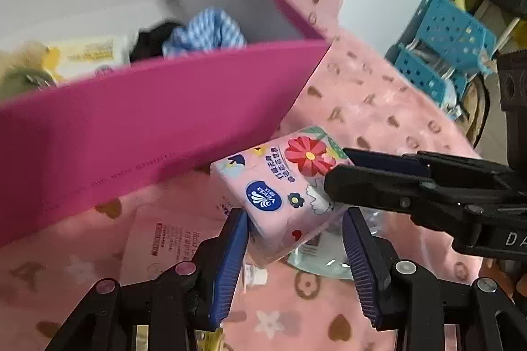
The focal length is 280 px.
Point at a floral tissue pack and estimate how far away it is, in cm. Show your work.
Pixel: (290, 191)
Endpoints: (267, 142), (314, 236)
Apparent size = sqrt((314 - 267)**2 + (236 - 142)**2) = 105 px
Real size ~ 5.4 cm
Distance from the camera = focal length * real size / apparent size = 280 * 5.4 / 105 = 14.4 cm
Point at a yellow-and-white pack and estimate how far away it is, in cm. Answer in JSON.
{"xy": [86, 51], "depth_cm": 18.9}
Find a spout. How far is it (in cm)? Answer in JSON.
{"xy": [257, 276], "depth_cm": 15.7}
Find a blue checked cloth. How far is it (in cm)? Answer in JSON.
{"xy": [209, 35], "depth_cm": 16.5}
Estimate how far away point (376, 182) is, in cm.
12.0
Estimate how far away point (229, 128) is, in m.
0.180
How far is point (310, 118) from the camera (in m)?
0.277
